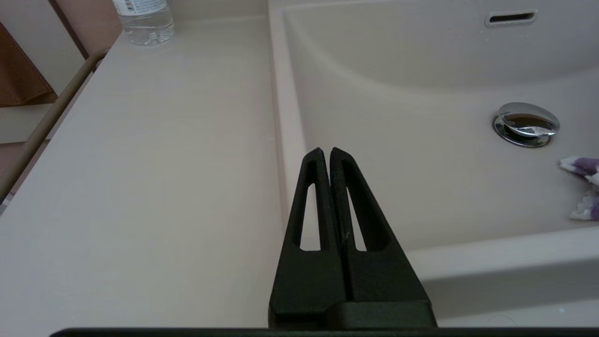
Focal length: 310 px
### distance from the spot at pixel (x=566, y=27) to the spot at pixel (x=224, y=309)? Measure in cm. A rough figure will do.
52 centimetres

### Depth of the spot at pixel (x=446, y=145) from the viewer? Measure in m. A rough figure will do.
0.36 metres

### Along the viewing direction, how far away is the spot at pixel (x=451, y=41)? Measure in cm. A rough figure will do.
39 centimetres

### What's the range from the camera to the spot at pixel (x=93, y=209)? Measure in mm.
253 millimetres

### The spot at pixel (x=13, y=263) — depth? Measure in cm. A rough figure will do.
22 centimetres

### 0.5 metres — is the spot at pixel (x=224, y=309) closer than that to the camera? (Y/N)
Y

